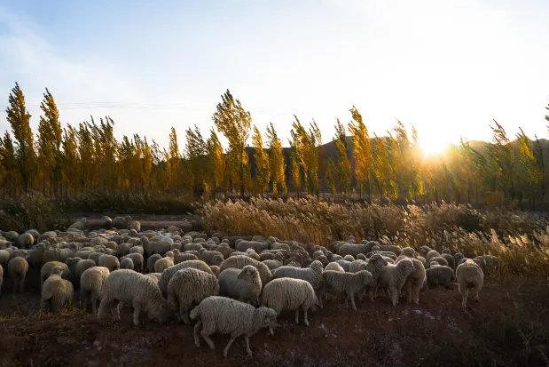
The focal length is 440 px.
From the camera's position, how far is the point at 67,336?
5869 millimetres

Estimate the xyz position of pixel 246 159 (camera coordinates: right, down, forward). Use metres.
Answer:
(-2.32, -1.95, 36.04)

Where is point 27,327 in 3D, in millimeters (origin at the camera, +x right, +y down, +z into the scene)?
(-3406, 1978, 6035)

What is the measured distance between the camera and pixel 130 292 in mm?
6324

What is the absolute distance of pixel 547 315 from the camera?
7835mm

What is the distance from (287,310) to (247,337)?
1249mm

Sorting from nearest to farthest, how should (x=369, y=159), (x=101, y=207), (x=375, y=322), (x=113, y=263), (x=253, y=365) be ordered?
(x=253, y=365) → (x=375, y=322) → (x=113, y=263) → (x=101, y=207) → (x=369, y=159)

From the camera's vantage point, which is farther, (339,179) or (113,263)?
(339,179)

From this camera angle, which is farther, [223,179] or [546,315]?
[223,179]

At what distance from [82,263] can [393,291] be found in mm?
6185

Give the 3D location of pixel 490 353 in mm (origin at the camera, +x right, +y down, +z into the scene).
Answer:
(3386, 2663, 6917)

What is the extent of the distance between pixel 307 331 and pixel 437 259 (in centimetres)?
425

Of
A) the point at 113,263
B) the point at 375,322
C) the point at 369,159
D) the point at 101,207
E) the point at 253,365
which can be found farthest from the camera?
the point at 369,159

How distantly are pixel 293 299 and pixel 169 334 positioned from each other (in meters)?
1.80

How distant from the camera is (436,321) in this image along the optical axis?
7.29m

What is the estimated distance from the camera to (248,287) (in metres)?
6.51

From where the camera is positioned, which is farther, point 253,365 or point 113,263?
point 113,263

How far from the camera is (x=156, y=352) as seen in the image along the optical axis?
5802 millimetres

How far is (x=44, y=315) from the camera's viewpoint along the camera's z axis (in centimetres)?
688

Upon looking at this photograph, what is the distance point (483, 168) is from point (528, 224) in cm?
2353

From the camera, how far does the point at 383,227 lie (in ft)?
50.0

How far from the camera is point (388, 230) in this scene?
15.0m

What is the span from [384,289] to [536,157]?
109 ft
